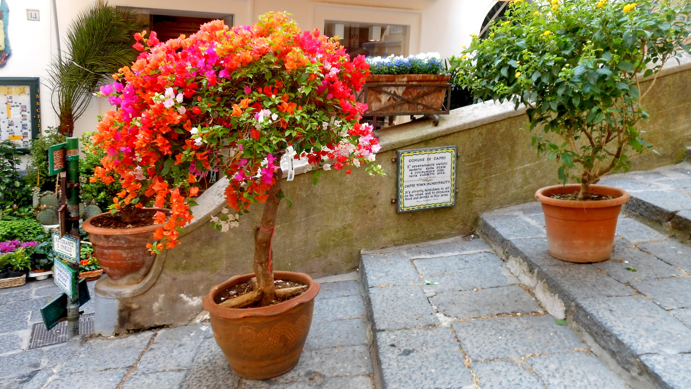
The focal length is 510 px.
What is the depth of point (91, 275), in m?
5.281
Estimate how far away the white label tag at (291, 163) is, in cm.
256.9
